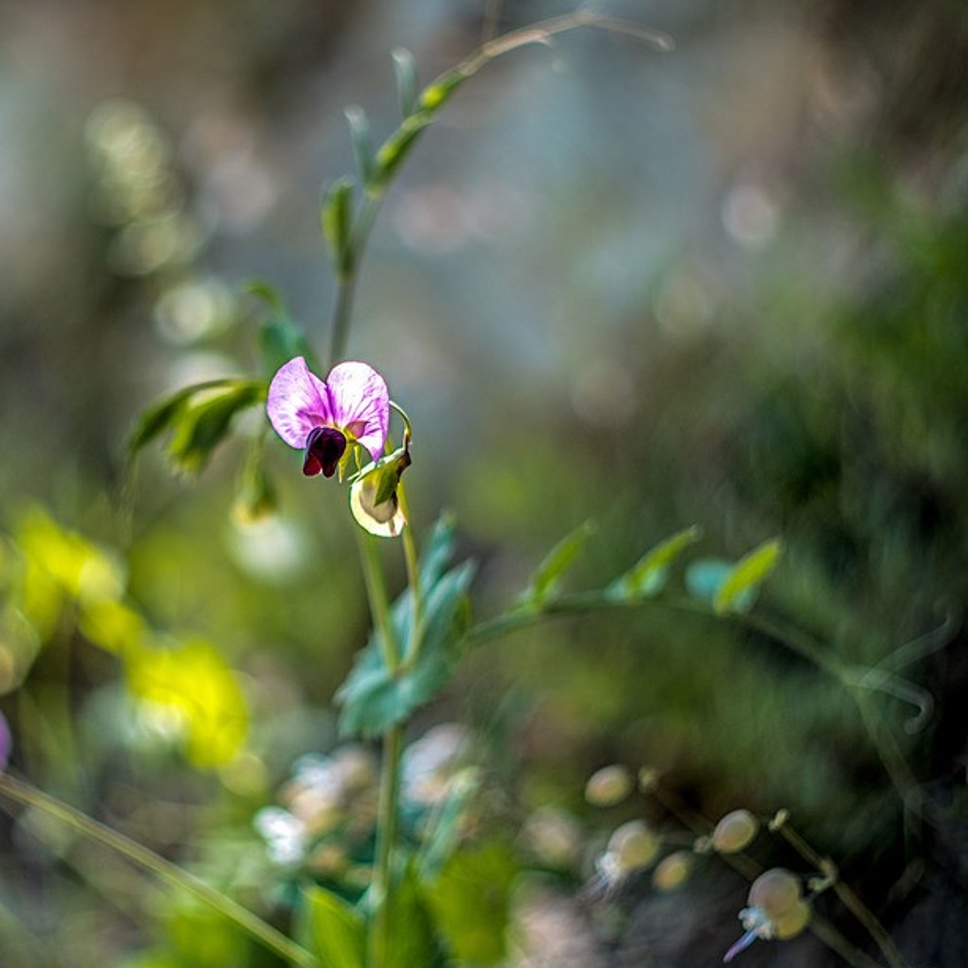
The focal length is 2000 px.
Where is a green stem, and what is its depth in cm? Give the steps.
Position in the image: (757, 626)
Opposite edges: (488, 619), (918, 708)
Apparent span = √((918 - 488)² + (708 - 619)²) = 439 px
Actual span ≈ 7.0 cm
Depth = focal length × actual span / apparent span = 2000 × 7.0 / 439 = 31.9 cm
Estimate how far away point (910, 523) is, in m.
0.39
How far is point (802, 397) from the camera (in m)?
0.41
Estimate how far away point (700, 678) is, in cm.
41.7
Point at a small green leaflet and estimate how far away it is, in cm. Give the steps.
Position in the image: (430, 652)
Opposite edges: (362, 736), (453, 531)
Apparent span = √((453 - 362)² + (736 - 531)²) = 224 px
Actual span ≈ 3.4 cm
Depth = focal length × actual span / apparent span = 2000 × 3.4 / 224 = 30.4 cm
